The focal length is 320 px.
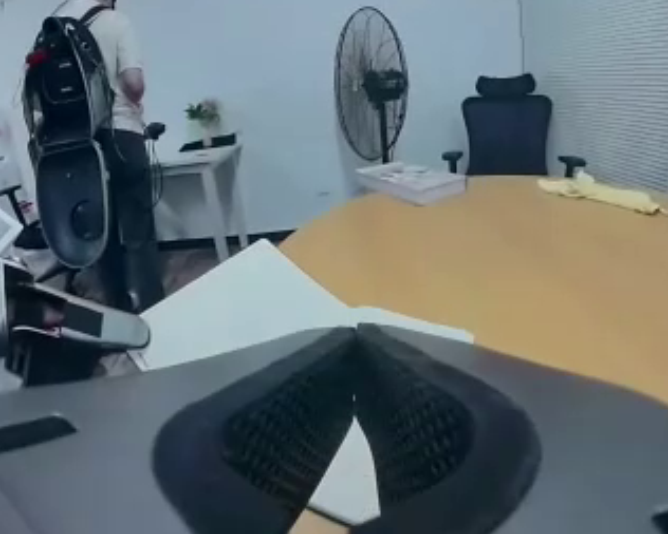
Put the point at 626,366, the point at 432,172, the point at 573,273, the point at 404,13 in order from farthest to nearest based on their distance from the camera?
the point at 404,13 > the point at 432,172 > the point at 573,273 > the point at 626,366

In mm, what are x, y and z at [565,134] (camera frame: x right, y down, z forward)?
(1266, -649, 1369)

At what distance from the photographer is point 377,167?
2.852 feet

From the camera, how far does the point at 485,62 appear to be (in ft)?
5.398

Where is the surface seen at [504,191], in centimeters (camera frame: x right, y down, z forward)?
(42.7, -17.2, 72.0)

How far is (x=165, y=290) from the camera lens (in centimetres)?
186.5

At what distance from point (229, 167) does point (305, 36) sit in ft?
3.293

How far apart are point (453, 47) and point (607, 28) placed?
0.998 metres

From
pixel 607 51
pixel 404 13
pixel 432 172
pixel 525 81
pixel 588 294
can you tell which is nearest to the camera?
pixel 588 294

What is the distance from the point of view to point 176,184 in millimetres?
2110

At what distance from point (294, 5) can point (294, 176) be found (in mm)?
1132

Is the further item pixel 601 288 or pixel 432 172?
pixel 432 172

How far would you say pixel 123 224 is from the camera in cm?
130.3

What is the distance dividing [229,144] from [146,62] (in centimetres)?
79.5

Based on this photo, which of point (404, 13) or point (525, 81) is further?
point (404, 13)

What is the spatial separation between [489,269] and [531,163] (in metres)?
1.395

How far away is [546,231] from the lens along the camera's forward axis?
0.522 meters

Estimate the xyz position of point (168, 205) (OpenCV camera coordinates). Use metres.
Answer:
(-1.211, -0.390, 2.186)

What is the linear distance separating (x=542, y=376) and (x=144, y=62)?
2410 mm

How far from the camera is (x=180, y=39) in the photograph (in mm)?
1580

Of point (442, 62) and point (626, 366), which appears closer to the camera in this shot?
point (626, 366)

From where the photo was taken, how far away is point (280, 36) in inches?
63.82

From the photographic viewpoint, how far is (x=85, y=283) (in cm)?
190.6
